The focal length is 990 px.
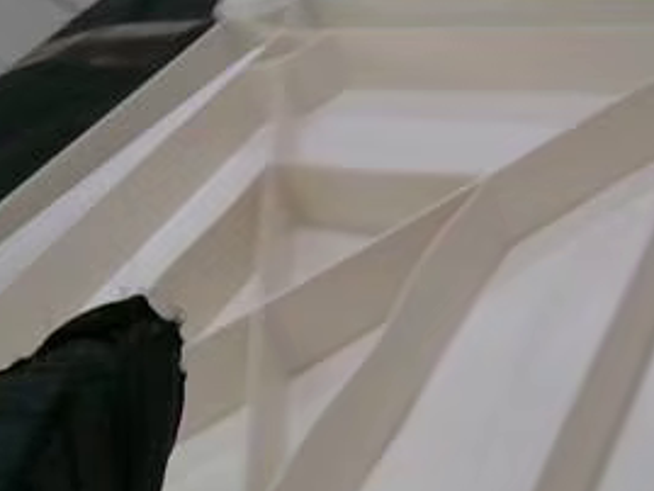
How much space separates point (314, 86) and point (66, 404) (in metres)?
0.417

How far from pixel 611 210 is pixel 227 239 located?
0.143 meters

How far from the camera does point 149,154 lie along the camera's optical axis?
46.7 cm

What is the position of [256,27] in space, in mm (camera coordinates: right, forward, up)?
(-36, 527, 114)

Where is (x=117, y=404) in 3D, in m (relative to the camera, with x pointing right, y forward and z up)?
(-0.018, 0.088, -0.014)

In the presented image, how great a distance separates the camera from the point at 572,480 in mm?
242

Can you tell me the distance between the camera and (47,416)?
3.10 inches

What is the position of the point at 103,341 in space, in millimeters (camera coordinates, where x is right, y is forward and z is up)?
(-21, 95, -9)

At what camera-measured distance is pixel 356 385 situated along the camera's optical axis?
29.1cm

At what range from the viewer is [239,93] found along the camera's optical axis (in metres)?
0.495

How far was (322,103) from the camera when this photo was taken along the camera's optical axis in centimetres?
48.7

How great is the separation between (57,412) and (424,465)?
0.204 m

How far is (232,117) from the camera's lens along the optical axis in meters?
0.489

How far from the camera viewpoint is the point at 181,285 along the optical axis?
0.370 meters

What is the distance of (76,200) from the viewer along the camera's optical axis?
0.445 meters

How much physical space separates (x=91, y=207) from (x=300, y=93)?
4.60 inches
